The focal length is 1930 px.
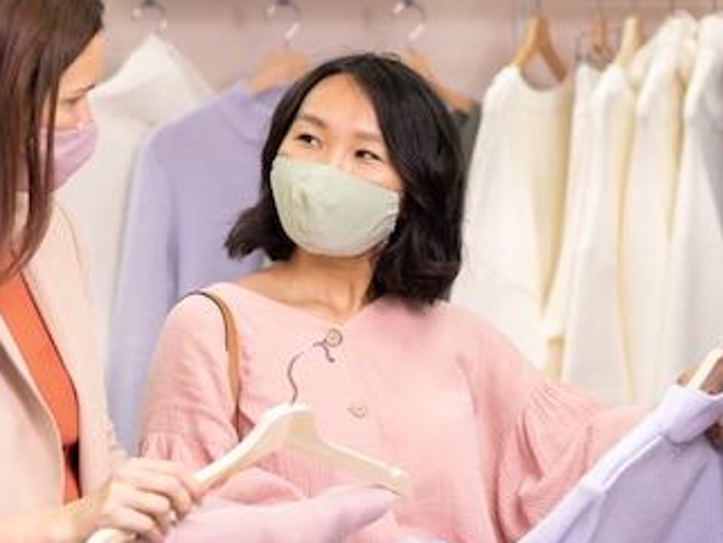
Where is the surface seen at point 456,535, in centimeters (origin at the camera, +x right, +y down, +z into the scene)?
(12, 32, 237)

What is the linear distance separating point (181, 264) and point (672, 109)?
0.93 meters

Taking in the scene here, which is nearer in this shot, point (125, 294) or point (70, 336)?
point (70, 336)

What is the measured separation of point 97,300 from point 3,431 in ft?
5.33

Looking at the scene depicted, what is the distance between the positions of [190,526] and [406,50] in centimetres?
199

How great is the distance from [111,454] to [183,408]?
120 millimetres

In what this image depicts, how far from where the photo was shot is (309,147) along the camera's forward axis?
2.46 metres

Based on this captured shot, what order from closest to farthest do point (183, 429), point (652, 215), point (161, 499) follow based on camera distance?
point (161, 499), point (183, 429), point (652, 215)

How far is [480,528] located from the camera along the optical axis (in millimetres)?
2383

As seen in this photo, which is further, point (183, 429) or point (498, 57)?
point (498, 57)

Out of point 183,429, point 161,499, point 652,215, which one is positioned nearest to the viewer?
point 161,499

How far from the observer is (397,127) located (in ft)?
8.05

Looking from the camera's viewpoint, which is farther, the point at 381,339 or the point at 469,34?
the point at 469,34

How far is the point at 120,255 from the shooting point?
3.59m

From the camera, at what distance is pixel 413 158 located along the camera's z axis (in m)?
2.45

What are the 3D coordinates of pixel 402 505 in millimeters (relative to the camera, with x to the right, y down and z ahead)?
(50, 290, 2385)

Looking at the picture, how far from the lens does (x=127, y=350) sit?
11.4 feet

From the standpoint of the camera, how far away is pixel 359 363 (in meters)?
2.41

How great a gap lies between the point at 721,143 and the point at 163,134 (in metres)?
1.02

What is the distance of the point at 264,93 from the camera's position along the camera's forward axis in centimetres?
360

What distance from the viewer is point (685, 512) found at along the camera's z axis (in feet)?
7.50

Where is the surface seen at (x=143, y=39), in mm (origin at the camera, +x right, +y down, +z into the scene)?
(-444, -471, 3946)

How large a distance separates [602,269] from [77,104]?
60.4 inches
